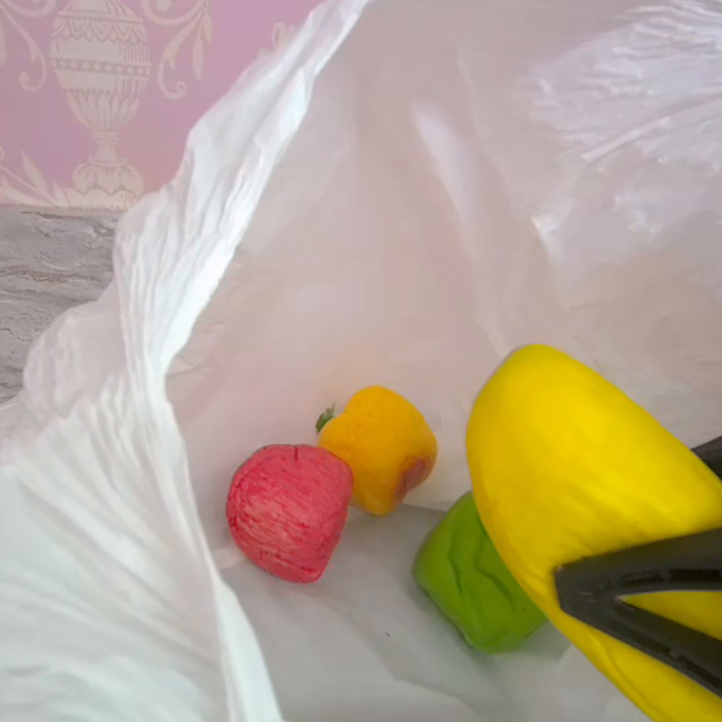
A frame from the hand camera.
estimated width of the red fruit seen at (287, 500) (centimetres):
5.7
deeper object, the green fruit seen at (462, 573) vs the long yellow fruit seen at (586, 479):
green fruit
